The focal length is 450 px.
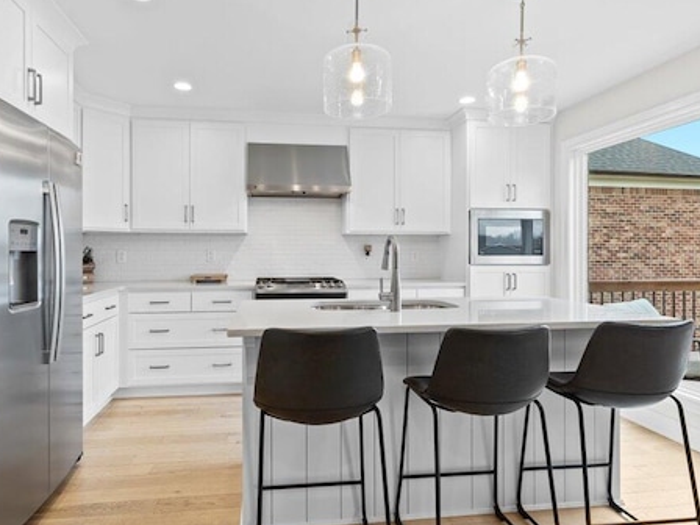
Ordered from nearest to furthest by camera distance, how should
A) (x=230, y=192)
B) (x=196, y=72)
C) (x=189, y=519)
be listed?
(x=189, y=519) < (x=196, y=72) < (x=230, y=192)

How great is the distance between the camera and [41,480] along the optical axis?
6.47ft

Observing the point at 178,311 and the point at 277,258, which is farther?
the point at 277,258

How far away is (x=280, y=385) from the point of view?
4.97 feet

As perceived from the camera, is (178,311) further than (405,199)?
No

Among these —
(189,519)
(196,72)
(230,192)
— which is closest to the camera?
(189,519)

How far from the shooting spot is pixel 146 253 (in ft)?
13.9

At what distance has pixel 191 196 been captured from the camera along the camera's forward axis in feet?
13.2

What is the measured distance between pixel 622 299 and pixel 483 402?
337 cm

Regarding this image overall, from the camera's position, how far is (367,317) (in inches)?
76.2

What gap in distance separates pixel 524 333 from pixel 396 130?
3155 mm

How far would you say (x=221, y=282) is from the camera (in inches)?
163

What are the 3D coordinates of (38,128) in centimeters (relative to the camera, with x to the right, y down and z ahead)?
(-141, -60, 193)

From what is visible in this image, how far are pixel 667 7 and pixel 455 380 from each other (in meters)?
2.33

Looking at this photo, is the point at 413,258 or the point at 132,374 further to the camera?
the point at 413,258

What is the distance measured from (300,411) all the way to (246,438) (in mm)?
541

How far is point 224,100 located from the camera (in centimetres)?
381

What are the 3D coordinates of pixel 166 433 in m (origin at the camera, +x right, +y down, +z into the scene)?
(-1.25, 1.16, 2.98)

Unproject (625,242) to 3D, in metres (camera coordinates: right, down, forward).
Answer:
(3.19, -0.23, 5.54)

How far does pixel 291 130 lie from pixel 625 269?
420cm

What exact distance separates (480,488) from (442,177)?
299 centimetres

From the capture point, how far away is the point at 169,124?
3951 millimetres

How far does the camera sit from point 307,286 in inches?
154
